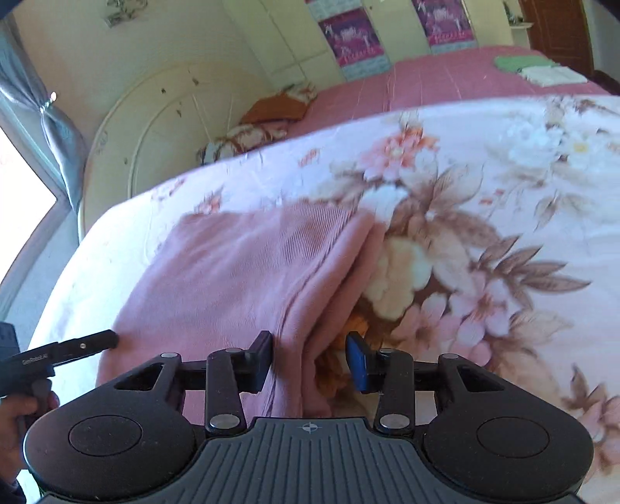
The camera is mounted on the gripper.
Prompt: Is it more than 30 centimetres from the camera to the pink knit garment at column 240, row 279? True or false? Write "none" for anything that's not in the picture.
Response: false

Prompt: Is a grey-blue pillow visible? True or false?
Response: false

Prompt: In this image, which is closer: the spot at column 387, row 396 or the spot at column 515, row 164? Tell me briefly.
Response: The spot at column 387, row 396 is nearer.

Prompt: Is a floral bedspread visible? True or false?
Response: true

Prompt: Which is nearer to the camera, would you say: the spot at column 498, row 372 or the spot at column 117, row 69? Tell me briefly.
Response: The spot at column 498, row 372 is closer.

